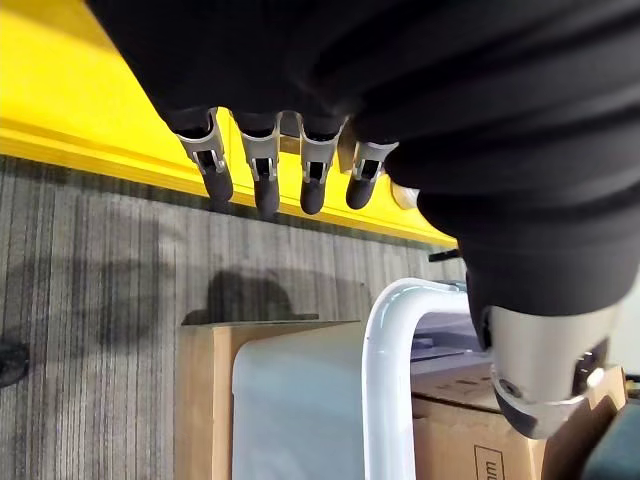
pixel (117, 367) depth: 50.8 cm
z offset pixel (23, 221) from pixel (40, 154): 7.4 cm
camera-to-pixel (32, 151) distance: 38.1 cm
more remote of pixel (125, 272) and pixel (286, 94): pixel (125, 272)
